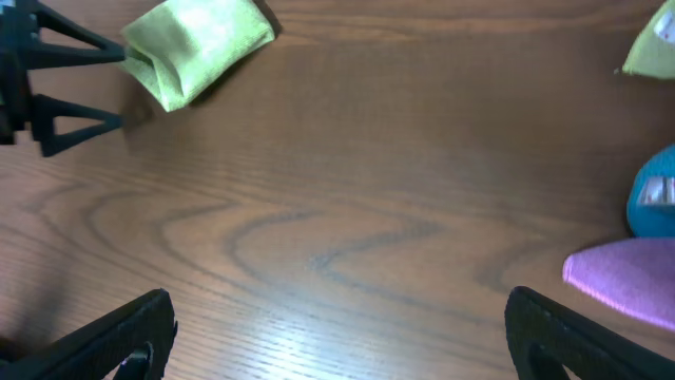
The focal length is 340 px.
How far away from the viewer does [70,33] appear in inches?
11.10

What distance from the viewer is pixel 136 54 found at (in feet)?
1.200

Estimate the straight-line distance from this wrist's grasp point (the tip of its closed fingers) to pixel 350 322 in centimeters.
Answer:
20.4

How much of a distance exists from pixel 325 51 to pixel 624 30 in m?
0.257

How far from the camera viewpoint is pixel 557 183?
261mm

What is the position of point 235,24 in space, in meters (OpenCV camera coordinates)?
(-0.105, -0.174, 0.362)

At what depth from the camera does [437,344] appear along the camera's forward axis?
260mm

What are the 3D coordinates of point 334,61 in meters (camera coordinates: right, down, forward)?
(0.000, -0.129, 0.348)

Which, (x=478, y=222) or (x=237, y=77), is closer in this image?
(x=478, y=222)

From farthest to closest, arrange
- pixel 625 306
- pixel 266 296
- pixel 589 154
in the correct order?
pixel 266 296 → pixel 589 154 → pixel 625 306

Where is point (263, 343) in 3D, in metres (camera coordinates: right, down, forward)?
(-0.063, 0.137, 0.301)

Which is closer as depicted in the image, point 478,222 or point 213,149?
point 478,222

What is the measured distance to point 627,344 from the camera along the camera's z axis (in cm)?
6.2

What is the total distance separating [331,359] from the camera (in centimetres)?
28.1

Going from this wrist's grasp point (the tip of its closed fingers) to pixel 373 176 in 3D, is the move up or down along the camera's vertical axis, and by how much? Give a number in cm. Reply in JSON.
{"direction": "up", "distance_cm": 4.5}

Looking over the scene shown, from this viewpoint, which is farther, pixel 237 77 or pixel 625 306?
pixel 237 77

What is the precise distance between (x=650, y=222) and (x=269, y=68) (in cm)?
35.4

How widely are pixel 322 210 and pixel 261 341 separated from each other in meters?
0.128

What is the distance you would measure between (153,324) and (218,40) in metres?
0.344

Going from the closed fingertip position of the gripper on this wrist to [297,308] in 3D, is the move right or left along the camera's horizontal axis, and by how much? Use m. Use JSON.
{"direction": "left", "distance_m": 0.032}

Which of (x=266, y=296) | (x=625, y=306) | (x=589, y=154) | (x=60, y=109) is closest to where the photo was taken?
(x=625, y=306)

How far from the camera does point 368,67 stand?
335 millimetres

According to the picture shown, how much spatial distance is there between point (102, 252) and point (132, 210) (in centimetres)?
5.8

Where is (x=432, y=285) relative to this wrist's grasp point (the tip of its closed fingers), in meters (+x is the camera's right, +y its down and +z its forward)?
(0.078, 0.042, 0.176)

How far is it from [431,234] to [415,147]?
0.078 m

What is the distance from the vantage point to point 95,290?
37.2 centimetres

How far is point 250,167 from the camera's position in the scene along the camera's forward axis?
34.9cm
